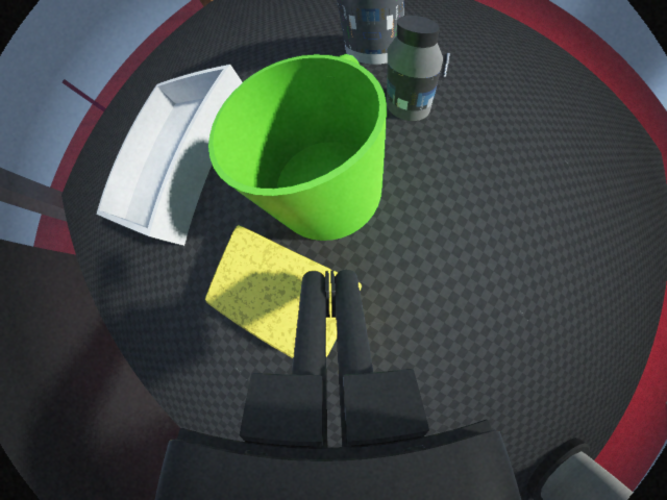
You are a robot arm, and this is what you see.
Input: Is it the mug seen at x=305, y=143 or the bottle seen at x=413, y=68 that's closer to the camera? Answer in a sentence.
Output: That's the bottle.
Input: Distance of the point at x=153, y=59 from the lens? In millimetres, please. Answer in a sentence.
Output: Its depth is about 326 mm.
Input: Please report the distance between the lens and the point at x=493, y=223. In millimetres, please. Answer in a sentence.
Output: The depth is 169 mm.
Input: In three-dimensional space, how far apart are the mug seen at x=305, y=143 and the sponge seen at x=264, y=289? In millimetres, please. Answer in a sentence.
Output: It's about 128 mm.
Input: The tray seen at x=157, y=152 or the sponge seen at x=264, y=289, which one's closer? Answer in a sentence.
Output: The sponge sits closer.
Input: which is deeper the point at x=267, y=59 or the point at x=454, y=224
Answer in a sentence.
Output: The point at x=267, y=59 is further.
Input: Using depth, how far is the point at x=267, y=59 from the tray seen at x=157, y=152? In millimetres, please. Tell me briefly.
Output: Estimated: 191 mm.
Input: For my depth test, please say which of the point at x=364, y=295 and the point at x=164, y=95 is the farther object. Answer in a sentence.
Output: The point at x=164, y=95 is further.
